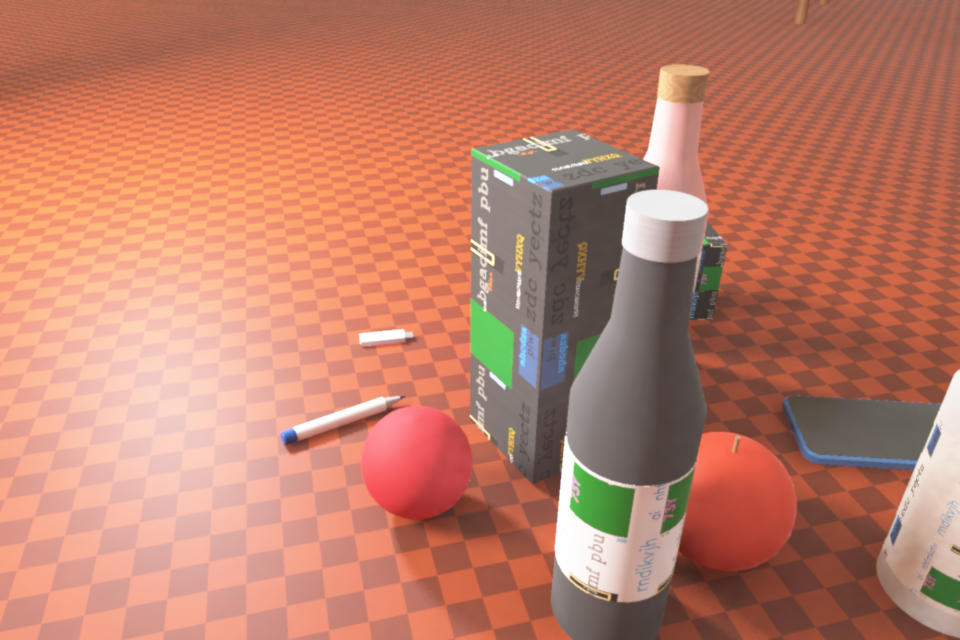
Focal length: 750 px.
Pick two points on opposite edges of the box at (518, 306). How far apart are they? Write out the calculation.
Physical size ≈ 21.0 cm
Opposite edges: (478, 427), (577, 131)
Apparent size = √((577 - 478)² + (427 - 131)²) = 312 px
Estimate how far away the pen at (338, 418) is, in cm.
53.5
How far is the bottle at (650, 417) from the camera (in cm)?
31.2
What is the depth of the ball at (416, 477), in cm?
42.5
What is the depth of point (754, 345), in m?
0.626
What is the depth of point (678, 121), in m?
0.476
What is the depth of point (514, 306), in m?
0.441
